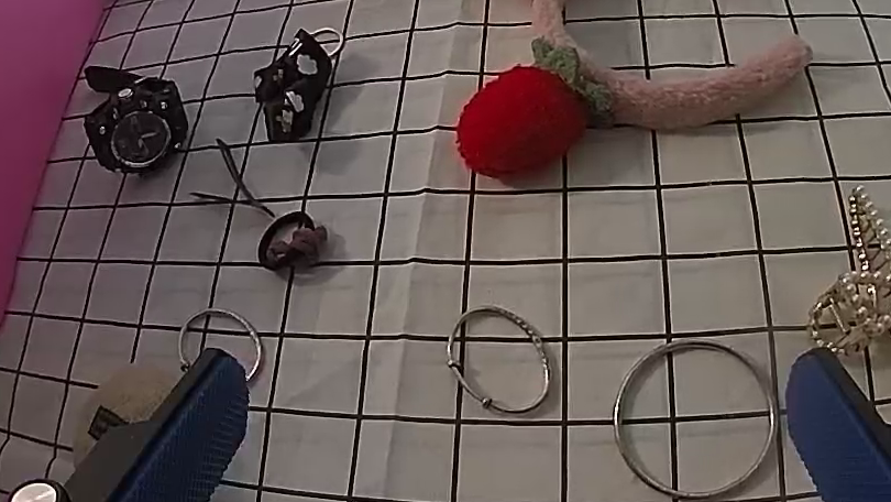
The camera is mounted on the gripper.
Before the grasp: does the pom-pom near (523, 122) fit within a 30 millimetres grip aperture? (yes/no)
no
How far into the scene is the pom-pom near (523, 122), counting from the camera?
about 13.0 inches
